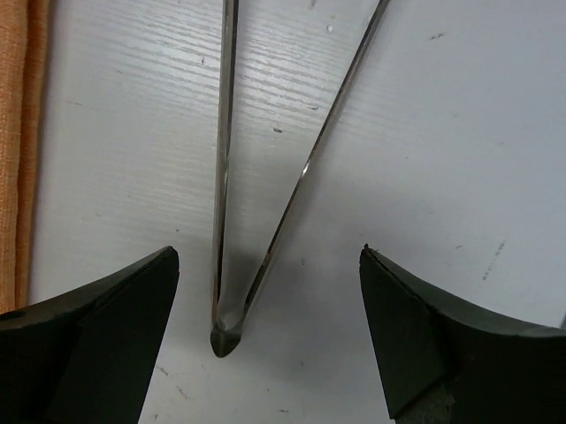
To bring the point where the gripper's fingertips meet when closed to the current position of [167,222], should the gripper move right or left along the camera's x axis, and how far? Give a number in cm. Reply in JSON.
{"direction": "left", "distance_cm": 5.8}

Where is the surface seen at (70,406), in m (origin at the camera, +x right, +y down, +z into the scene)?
(-0.048, 0.043, 0.077)

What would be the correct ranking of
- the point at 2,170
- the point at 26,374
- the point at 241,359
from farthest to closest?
1. the point at 241,359
2. the point at 2,170
3. the point at 26,374

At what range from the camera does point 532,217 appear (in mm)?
194

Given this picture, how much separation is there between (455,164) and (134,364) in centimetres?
17.8

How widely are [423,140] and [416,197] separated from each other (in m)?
0.031

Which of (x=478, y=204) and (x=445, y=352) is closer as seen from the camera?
(x=445, y=352)

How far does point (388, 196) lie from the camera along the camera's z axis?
19.1 cm

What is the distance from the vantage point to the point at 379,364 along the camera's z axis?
123 mm

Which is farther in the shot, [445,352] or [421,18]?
[421,18]

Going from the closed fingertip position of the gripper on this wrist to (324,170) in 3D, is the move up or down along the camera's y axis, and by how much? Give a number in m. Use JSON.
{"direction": "up", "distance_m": 0.042}

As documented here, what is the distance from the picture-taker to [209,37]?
0.174m

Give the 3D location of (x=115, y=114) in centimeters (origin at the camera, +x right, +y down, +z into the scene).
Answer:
(-8.8, -5.4, 18.0)

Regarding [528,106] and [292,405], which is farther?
[292,405]

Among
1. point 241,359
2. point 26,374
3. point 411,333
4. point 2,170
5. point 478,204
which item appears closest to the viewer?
point 26,374

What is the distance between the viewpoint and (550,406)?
0.050 metres

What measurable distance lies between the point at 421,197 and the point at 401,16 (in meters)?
0.094

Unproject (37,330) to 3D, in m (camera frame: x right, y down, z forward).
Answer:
(-0.047, 0.022, 0.065)

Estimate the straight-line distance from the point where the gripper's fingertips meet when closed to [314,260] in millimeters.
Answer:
55

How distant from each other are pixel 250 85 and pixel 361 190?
0.266 feet

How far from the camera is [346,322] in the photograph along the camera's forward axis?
207 millimetres

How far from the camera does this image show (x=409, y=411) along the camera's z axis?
94 millimetres

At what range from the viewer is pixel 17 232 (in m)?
0.185

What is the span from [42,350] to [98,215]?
0.140 m

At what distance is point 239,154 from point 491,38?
0.143 m

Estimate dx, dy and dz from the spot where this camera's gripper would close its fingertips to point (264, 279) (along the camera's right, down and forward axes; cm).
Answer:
(-0.4, 1.9, 5.1)

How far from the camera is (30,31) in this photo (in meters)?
0.161
